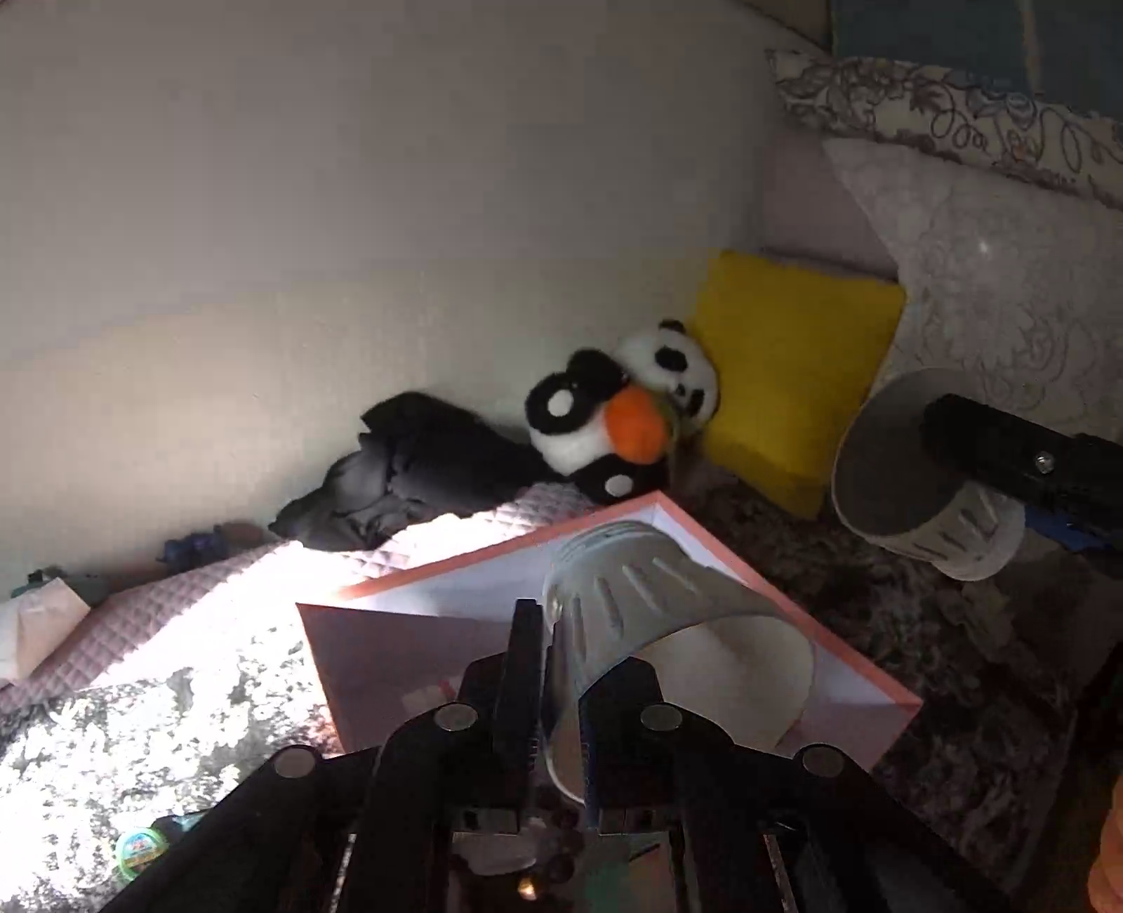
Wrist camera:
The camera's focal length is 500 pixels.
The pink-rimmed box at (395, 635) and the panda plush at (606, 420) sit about 377 millimetres from each other.
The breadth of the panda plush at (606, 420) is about 192 millimetres.
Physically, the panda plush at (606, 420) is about 277 millimetres in length.
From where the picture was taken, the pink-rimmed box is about 380 millimetres away.
